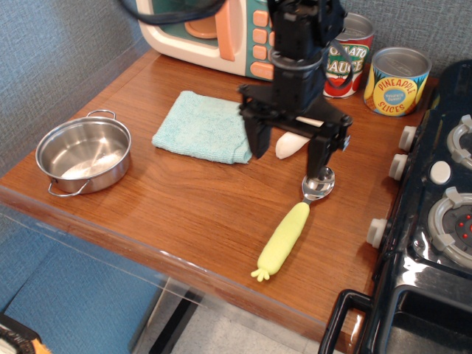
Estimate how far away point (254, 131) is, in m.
0.39
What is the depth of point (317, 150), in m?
0.37
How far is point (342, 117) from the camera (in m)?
0.35
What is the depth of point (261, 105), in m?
0.39
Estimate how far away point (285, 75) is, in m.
0.34
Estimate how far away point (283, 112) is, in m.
0.36
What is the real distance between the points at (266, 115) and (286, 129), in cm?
2.1
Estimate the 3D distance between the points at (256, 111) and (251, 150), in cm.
4.2
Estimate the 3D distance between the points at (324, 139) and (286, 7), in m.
0.10
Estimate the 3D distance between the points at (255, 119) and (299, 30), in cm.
9.4
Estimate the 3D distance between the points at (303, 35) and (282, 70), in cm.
3.0
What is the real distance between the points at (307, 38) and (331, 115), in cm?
6.9
